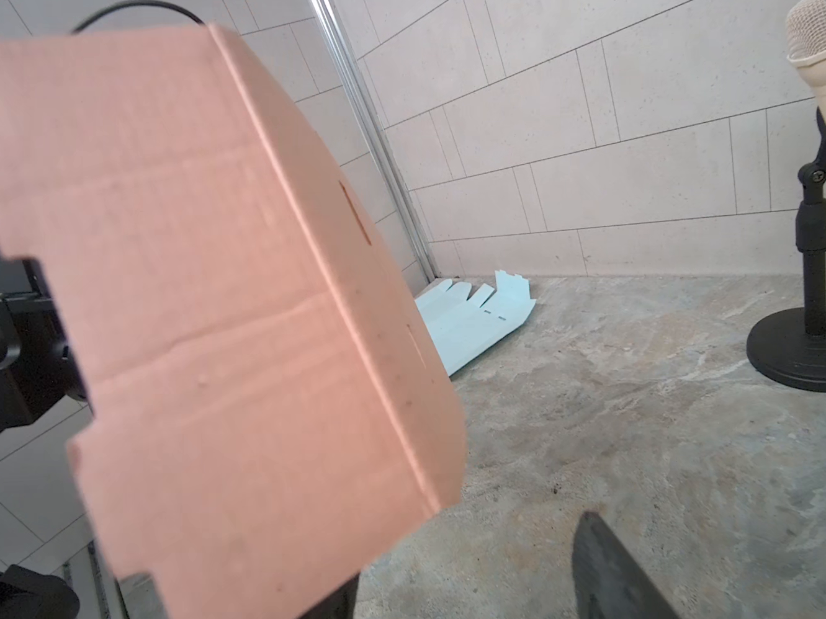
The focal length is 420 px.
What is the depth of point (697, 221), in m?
0.60
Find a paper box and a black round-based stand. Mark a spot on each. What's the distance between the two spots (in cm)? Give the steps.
Paper box: pixel (213, 335), depth ~ 6.7 cm
Black round-based stand: pixel (821, 348), depth ~ 40.0 cm
Gap in the image plane ~ 39.0 cm
Depth gap = 40.0 - 6.7 = 33.3 cm
Distance = sqrt(gap in the image plane**2 + depth gap**2) = sqrt(39.0**2 + 33.3**2) = 51.3 cm
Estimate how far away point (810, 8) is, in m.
0.30
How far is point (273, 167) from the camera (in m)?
0.08
